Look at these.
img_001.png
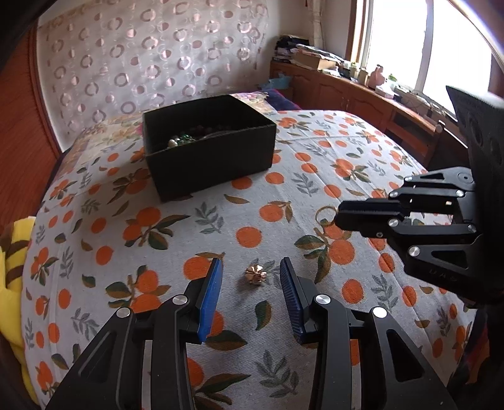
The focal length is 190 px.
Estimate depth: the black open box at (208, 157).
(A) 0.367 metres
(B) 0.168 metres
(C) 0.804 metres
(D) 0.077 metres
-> (B) 0.168 metres
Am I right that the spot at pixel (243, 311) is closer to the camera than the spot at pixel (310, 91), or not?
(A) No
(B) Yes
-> (B) Yes
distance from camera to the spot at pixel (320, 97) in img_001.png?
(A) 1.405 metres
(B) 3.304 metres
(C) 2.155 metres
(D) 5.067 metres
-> (A) 1.405 metres
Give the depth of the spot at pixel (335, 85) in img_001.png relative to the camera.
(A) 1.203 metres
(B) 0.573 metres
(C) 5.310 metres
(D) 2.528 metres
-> (A) 1.203 metres
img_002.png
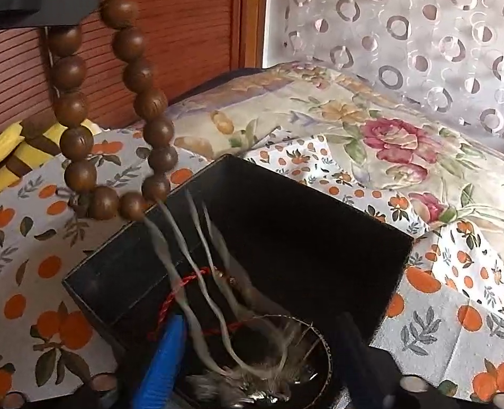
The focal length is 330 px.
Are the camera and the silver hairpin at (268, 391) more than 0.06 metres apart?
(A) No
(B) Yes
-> (B) Yes
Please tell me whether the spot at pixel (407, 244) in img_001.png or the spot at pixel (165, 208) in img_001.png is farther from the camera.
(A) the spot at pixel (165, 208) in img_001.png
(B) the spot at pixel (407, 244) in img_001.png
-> (A) the spot at pixel (165, 208) in img_001.png
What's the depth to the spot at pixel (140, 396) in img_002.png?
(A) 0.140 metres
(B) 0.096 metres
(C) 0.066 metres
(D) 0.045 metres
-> (C) 0.066 metres
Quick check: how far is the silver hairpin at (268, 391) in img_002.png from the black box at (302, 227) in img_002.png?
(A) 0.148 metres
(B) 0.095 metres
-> (B) 0.095 metres
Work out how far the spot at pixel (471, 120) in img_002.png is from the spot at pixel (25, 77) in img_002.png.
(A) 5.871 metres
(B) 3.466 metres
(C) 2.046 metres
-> (C) 2.046 metres
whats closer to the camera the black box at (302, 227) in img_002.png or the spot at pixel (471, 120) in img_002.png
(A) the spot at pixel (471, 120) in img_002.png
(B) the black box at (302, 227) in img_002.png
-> (B) the black box at (302, 227) in img_002.png
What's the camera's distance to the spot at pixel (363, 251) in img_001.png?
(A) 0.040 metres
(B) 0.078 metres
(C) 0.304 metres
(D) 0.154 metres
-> (D) 0.154 metres
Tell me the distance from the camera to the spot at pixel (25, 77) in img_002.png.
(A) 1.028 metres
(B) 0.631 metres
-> (B) 0.631 metres
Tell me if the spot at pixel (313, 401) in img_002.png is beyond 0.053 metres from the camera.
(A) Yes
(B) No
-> (A) Yes
